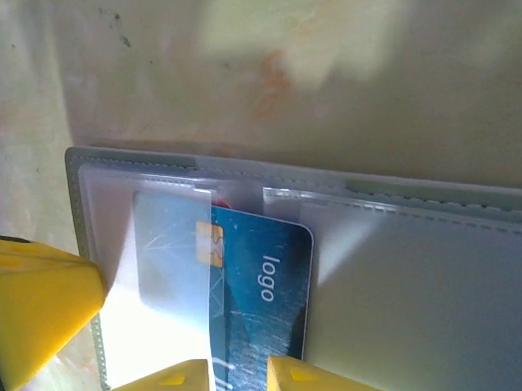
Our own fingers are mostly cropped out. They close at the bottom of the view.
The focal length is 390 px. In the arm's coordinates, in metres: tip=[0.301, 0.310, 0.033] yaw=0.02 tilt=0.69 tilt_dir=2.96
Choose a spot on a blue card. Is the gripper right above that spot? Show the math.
Blue card: at (268, 274)
Where the gripper would land: (259, 357)
Gap right in the picture: about 0.002 m
Gap up in the picture: about 0.024 m
Picture right, in the arm's axes = (cos(yaw), sin(yaw)) = (cos(0.02), sin(0.02)) = (1.000, 0.020)
Picture up, in the arm's axes = (-sin(yaw), cos(yaw)) = (-0.020, 1.000)
Move = gap right * picture right + gap up * picture up = 0.002 * (1.000, 0.020) + 0.024 * (-0.020, 1.000) = (0.002, 0.024) m
Target = tip + move = (0.301, 0.310) + (0.002, 0.024) = (0.303, 0.334) m
Distance to move = sqrt(0.002^2 + 0.024^2) = 0.024 m
Lined up (within 0.02 m)? 0.024 >= 0.02, so no
